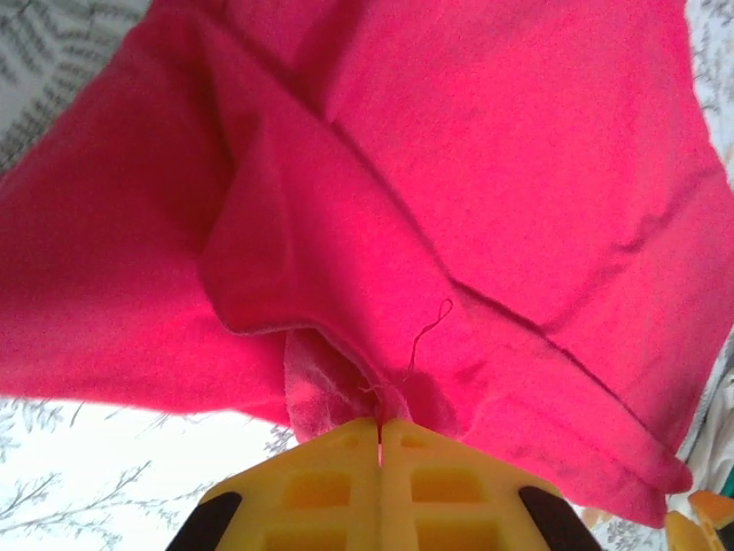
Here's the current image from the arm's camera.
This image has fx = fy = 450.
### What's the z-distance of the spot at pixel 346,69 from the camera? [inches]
6.0 in

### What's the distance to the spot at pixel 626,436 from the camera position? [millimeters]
364 mm

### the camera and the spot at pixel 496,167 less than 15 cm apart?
No

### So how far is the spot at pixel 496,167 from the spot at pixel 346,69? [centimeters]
9.8 cm

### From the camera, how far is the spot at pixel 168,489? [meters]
0.158 m

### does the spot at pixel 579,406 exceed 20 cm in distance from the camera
Yes

